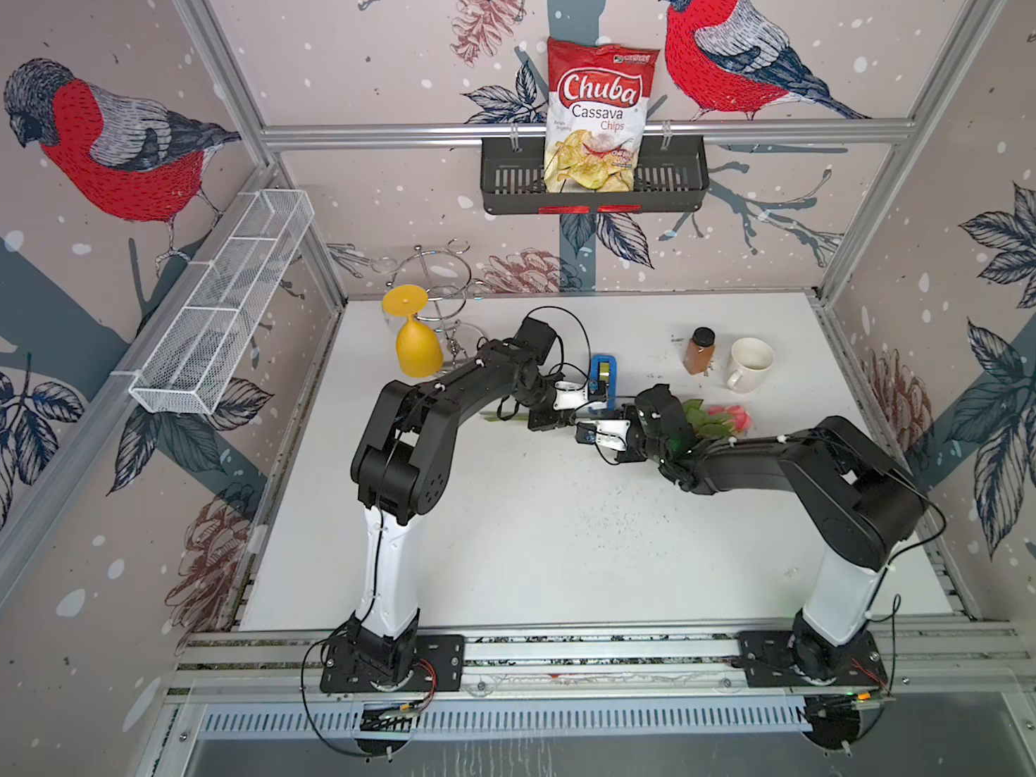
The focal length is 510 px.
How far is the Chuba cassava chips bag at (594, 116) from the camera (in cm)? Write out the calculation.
True span ≈ 16.8 cm
Endpoints: (545, 115), (644, 117)
Span in pixels = sqrt((644 - 545)^2 + (117 - 115)^2) = 99 px
Depth = focal length * true span / span in pixels = 510 * 16.8 / 99 = 86.5 cm
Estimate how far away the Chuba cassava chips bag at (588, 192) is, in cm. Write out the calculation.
True span ≈ 15.4 cm
Endpoints: (545, 191), (632, 193)
Span in pixels = sqrt((632 - 545)^2 + (193 - 191)^2) = 87 px
Depth = focal length * true span / span in pixels = 510 * 15.4 / 87 = 90.3 cm
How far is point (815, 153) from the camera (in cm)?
100.5
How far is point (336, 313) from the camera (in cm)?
126.9
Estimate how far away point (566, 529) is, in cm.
87.9
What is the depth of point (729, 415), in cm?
94.6
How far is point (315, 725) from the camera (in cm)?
70.2
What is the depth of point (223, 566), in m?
0.85
